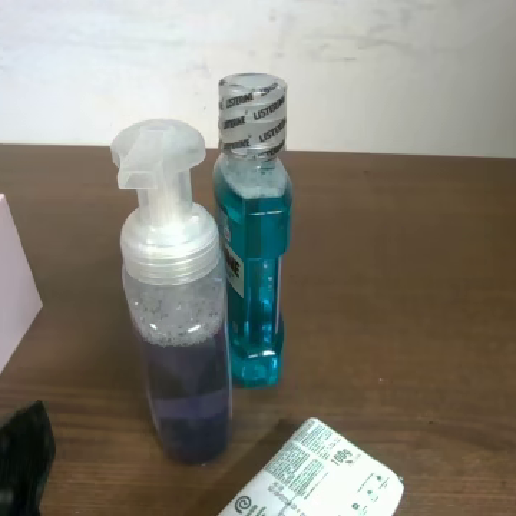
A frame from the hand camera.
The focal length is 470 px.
**Would a block dropped immediately to the image-right of the foam pump bottle at (171,250) crowd the space between the foam pump bottle at (171,250) and the white packet at (321,479)? Return JSON.**
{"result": "yes"}

**Suppose someone exchanges the positions of the teal mouthwash bottle at (251,174) and the foam pump bottle at (171,250); where would the teal mouthwash bottle at (251,174) sit relative to the foam pump bottle at (171,250) in the photo, right or left? Return JSON.**
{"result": "left"}

